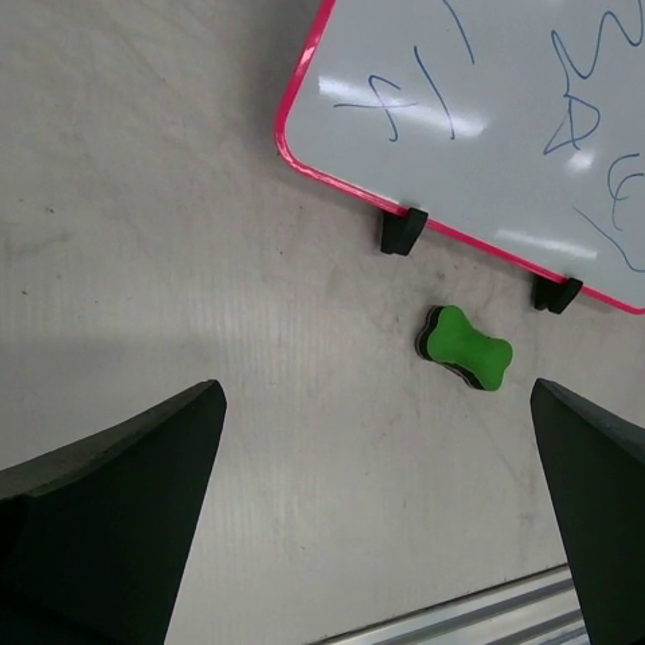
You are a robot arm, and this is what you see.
Is the horizontal gap from the whiteboard at (591, 140) to the right edge bigger than half the image width? no
Which side of the green eraser do I put my fingers on to slide it closer to the gripper, left or right, in the camera view? right
